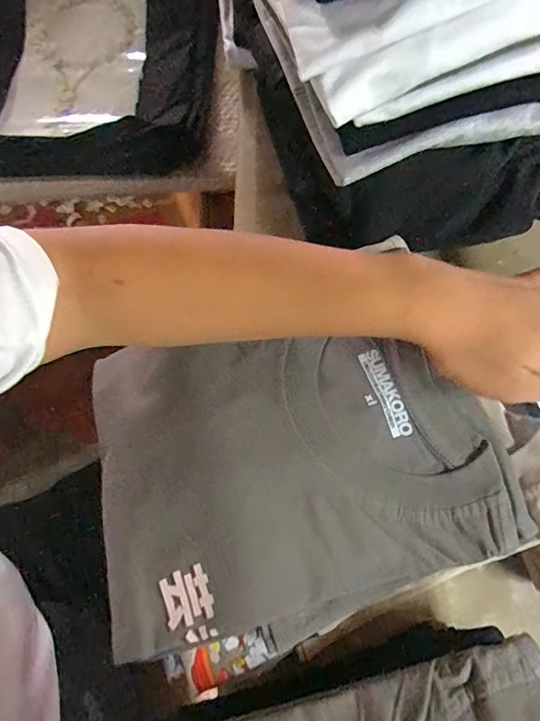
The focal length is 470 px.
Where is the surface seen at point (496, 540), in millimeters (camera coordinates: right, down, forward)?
(140, 110, 291)

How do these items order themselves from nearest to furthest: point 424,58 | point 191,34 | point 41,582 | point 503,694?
point 503,694 < point 424,58 < point 41,582 < point 191,34

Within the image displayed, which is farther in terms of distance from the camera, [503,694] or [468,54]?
[468,54]

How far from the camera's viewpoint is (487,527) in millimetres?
293

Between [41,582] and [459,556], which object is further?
[41,582]

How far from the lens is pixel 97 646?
44.6 cm

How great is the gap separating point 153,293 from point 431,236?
0.229m

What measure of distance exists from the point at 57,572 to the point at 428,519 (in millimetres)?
370

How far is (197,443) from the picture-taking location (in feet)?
1.014

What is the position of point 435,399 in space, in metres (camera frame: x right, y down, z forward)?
(0.114, 0.027, 0.319)

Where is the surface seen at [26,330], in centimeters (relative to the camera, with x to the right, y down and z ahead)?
(-12.1, -1.6, 23.8)

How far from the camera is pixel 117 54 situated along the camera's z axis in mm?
665

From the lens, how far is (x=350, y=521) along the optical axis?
294 millimetres

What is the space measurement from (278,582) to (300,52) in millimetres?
322

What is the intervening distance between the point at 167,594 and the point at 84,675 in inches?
8.77

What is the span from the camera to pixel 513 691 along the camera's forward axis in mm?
245

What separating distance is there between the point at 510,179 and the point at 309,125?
16.1 centimetres

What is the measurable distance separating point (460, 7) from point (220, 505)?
1.070ft

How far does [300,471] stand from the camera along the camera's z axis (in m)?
0.297

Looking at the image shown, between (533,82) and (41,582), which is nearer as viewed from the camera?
(533,82)

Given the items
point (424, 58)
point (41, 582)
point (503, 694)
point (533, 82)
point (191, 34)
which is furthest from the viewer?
point (191, 34)

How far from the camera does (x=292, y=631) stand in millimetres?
281

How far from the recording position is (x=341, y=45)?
0.272 meters
